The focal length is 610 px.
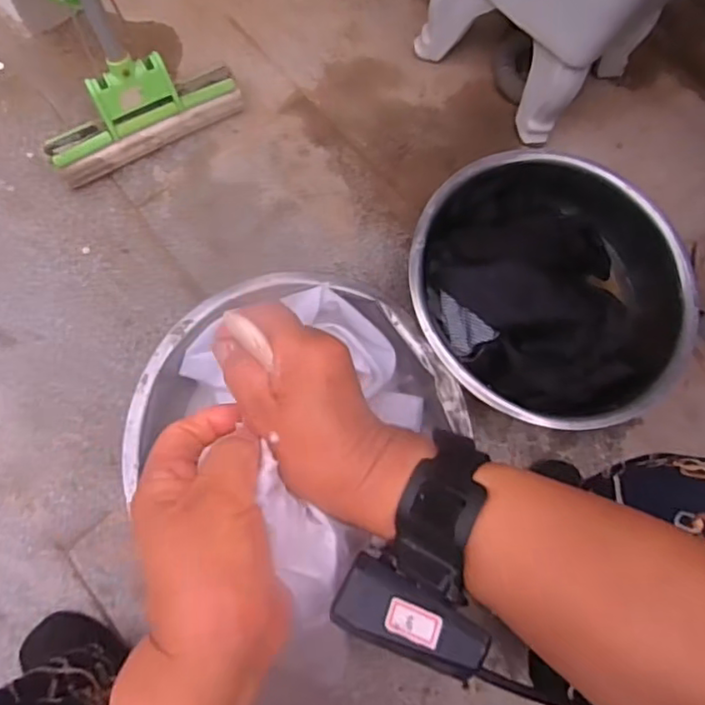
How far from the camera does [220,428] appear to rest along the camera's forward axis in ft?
1.09

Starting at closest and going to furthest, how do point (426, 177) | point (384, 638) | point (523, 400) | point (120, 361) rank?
1. point (384, 638)
2. point (523, 400)
3. point (120, 361)
4. point (426, 177)

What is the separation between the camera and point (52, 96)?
0.85m

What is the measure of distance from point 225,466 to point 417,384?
481mm

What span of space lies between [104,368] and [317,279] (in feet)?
0.97

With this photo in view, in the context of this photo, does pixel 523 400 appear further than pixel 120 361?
No

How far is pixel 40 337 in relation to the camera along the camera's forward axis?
76.9 centimetres

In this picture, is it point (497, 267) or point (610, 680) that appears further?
point (497, 267)

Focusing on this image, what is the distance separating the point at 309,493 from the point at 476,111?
2.380 feet

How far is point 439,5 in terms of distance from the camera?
2.618 feet

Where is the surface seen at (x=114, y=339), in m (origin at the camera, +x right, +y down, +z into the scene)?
(-0.300, -0.022, 0.779)

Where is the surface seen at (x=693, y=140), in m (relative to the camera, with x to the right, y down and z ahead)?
(0.505, -0.316, 0.864)

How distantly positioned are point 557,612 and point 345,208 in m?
0.64

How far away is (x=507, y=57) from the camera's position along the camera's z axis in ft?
2.87

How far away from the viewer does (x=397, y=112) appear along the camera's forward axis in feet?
2.85

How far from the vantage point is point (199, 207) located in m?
0.82

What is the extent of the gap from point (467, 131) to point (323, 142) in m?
0.21

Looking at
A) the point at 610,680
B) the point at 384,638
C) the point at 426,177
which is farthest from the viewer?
the point at 426,177

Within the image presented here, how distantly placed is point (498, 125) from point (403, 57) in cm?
18.7

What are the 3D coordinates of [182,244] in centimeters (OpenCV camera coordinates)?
(-22.8, -15.0, 81.0)

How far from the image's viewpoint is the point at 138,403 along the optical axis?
2.186 feet

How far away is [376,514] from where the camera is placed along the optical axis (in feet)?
1.02

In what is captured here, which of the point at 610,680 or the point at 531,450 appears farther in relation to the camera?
the point at 531,450
